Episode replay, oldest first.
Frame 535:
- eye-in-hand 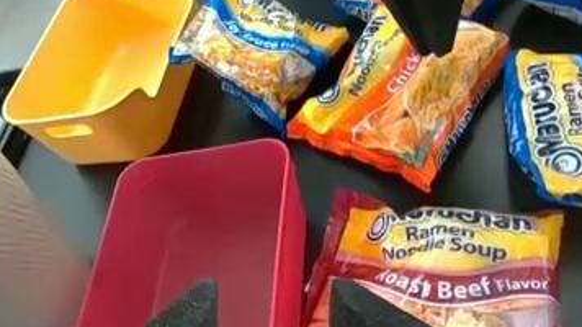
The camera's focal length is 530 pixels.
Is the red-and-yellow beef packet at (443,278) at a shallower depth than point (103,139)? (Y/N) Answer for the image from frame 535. Y
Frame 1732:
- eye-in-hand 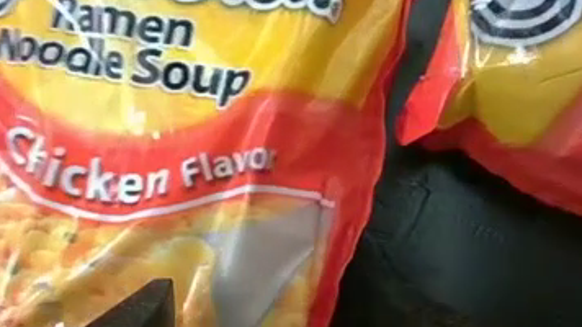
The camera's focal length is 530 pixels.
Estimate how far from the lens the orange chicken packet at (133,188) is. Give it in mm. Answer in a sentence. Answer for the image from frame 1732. The estimated depth of the orange chicken packet at (133,188) from the camera is 115 millimetres.
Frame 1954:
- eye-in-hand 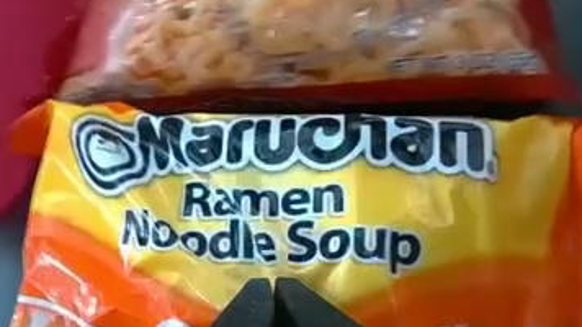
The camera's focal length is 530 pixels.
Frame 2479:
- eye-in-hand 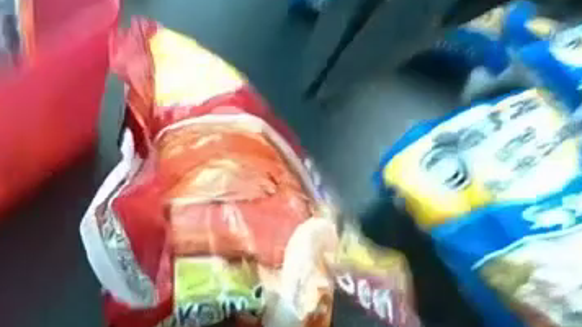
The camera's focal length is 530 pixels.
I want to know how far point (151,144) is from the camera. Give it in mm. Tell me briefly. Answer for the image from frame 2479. The range from the camera to point (151,144) is 101 millimetres.
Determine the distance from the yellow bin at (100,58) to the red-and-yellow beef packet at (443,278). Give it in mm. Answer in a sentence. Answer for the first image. Taking depth into account, the yellow bin at (100,58) and the red-and-yellow beef packet at (443,278) are 440 millimetres apart.
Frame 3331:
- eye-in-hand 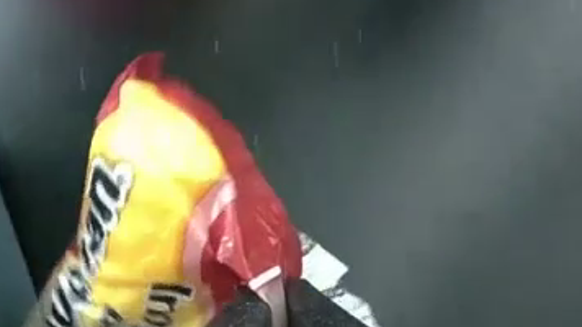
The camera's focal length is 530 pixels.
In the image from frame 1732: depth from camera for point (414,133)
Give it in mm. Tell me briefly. From the lens, point (414,133) is about 120 millimetres away.
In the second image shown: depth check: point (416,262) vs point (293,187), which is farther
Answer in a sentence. Between point (416,262) and point (293,187), the more distant from the lens is point (416,262).
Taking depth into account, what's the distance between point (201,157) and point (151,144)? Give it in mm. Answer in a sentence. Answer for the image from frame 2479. The vector from point (201,157) to point (151,144) has a length of 13 millimetres.
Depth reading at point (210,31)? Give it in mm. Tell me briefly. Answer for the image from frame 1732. The camera's distance to point (210,31) comes out to 117 millimetres.
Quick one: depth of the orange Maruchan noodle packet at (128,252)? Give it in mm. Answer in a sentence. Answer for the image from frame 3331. The z-distance from the camera to the orange Maruchan noodle packet at (128,252) is 107 millimetres.
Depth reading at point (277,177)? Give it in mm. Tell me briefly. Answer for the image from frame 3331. The picture puts point (277,177) at a depth of 211 millimetres.
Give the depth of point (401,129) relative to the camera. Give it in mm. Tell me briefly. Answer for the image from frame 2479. Point (401,129) lies at roughly 293 millimetres from the camera.
